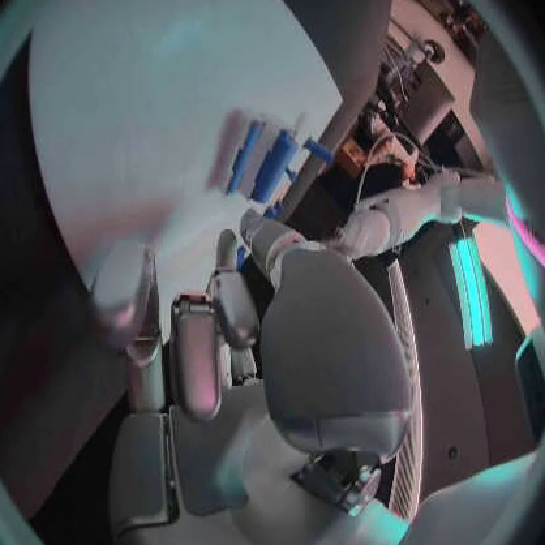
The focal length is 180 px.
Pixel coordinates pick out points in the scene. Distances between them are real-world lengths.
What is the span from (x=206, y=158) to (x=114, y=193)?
0.212ft

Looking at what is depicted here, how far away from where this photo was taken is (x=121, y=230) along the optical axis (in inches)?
3.03

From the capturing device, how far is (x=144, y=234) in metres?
0.097

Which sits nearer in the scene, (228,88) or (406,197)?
(228,88)

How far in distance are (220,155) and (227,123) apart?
2.3 cm

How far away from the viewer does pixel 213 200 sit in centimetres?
15.1

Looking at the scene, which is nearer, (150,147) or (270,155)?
(150,147)

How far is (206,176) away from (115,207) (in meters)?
0.070

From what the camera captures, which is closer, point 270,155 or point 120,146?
point 120,146

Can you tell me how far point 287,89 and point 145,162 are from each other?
0.127 meters

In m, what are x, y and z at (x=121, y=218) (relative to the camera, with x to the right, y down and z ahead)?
(-0.082, -0.025, 0.073)

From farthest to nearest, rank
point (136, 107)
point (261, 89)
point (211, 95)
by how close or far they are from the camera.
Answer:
point (261, 89) → point (211, 95) → point (136, 107)

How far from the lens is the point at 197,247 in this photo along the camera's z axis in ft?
0.597

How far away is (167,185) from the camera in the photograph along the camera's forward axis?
0.092 metres

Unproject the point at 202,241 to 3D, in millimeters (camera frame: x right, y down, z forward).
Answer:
(-78, -28, 186)

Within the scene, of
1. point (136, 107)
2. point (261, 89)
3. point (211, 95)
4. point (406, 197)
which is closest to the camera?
point (136, 107)

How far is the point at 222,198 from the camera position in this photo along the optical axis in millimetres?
164

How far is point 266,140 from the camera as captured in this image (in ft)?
0.415

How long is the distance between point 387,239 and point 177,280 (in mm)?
415

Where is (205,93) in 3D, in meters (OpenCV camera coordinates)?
(-0.034, -0.076, 0.070)

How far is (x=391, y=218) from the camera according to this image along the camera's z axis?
1.155ft

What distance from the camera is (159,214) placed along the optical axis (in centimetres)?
10.0

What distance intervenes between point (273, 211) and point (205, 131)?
0.223 m
